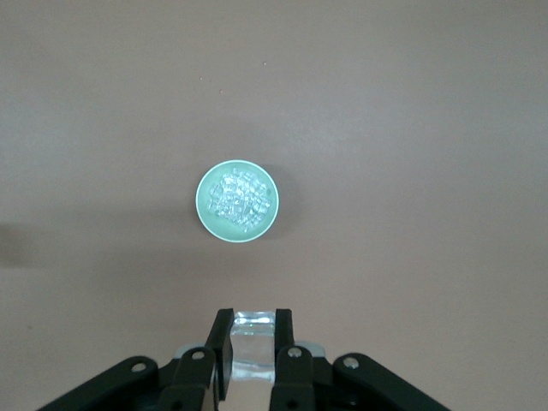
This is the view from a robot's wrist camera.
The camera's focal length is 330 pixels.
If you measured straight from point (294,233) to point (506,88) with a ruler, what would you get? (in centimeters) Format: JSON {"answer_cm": 44.9}
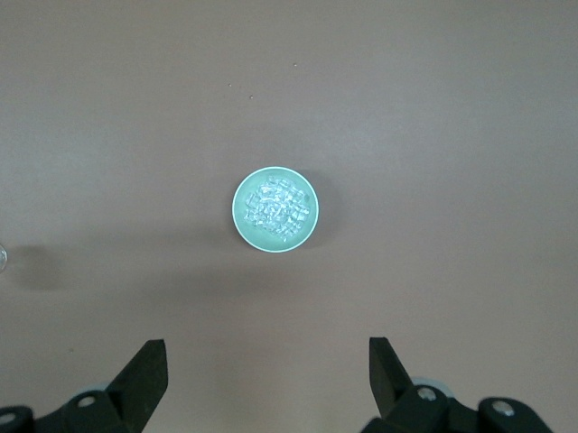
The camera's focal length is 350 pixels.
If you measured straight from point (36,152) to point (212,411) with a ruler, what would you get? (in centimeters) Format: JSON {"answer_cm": 55.9}
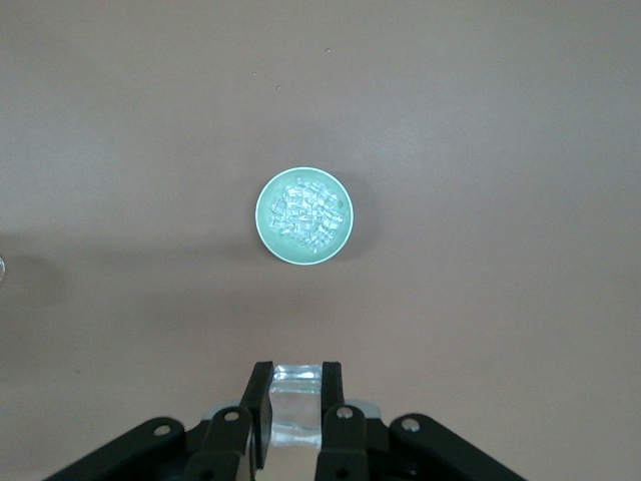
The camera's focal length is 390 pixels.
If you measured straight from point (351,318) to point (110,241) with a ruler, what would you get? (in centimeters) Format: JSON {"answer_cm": 39.4}
